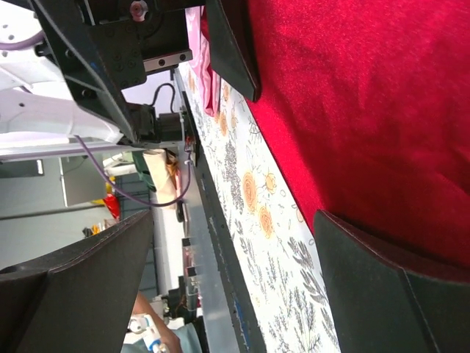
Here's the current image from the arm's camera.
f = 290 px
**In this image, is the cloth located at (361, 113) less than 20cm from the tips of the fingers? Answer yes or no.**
Yes.

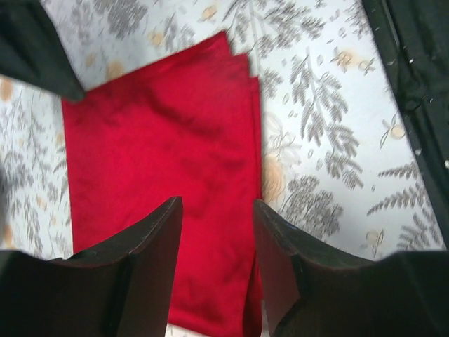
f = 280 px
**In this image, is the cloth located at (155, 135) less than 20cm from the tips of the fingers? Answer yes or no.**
Yes.

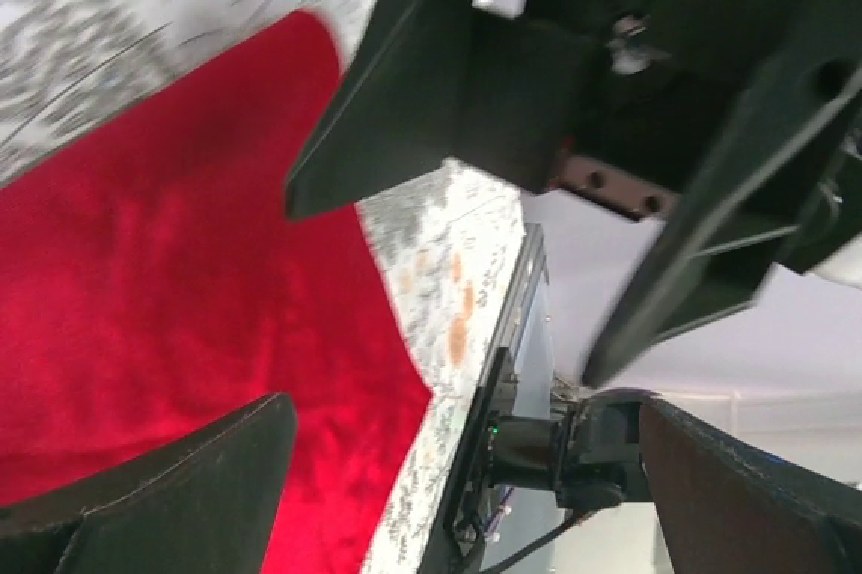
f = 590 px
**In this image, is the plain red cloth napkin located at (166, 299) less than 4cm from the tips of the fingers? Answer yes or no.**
No.

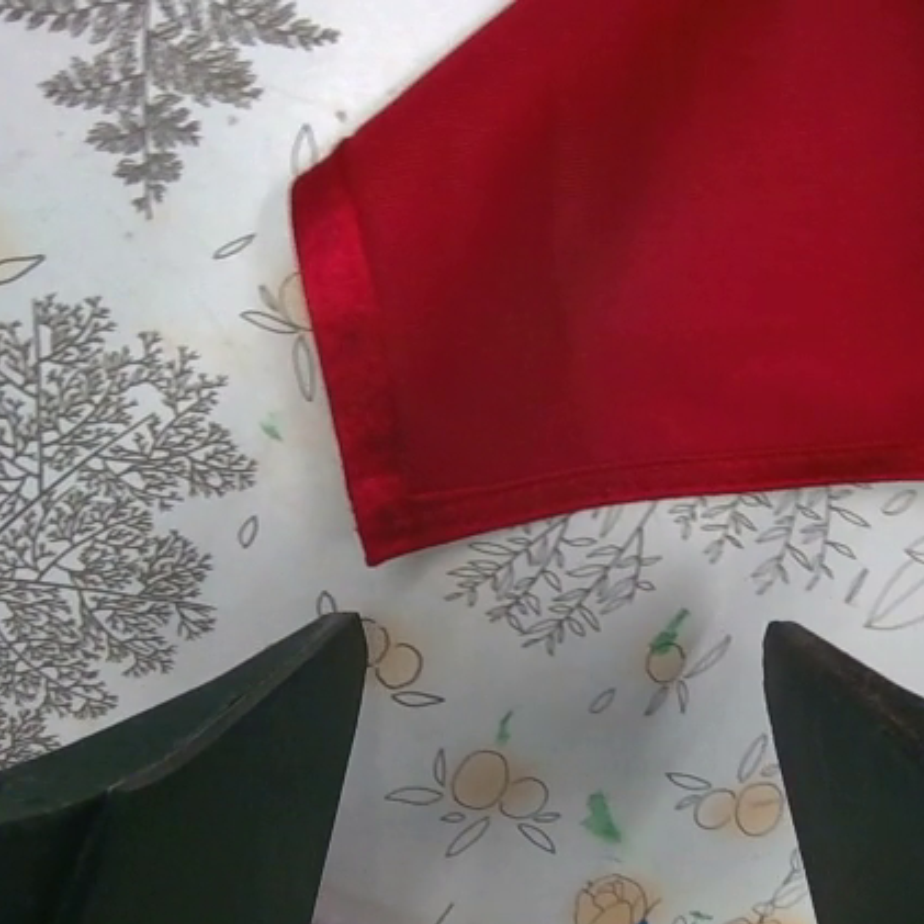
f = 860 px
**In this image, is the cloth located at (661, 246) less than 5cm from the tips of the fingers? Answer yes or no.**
No.

